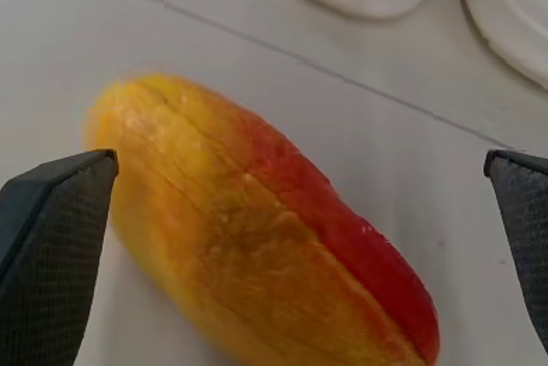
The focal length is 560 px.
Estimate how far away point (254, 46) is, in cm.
20.6
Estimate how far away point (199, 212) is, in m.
0.119
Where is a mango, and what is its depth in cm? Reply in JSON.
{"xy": [259, 254], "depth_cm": 11.5}
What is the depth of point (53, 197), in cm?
7.4
